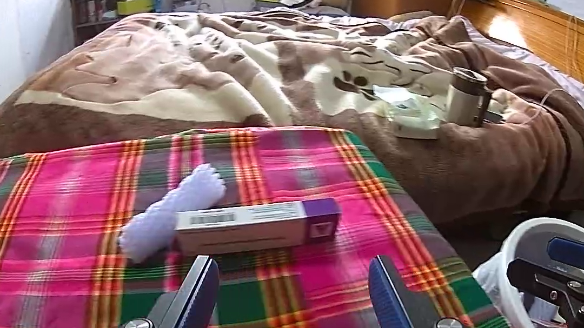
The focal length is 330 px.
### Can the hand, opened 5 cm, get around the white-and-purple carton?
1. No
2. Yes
2. Yes

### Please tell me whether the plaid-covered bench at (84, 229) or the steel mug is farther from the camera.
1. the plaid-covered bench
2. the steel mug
2. the steel mug

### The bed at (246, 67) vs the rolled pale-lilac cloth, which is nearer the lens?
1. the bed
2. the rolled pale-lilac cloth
2. the rolled pale-lilac cloth

